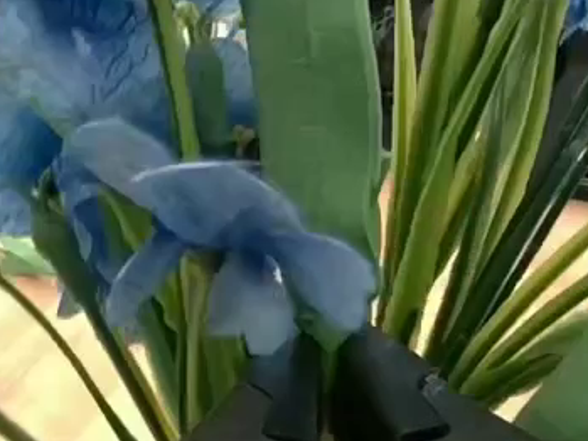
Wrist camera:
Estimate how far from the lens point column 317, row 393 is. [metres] approx. 0.073 metres
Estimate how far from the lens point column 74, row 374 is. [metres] approx. 0.374 metres
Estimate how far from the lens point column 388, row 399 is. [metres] approx. 0.067 metres
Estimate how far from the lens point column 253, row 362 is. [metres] approx. 0.079 metres
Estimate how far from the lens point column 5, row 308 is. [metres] approx. 0.428 metres
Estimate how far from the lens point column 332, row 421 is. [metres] approx. 0.089 metres
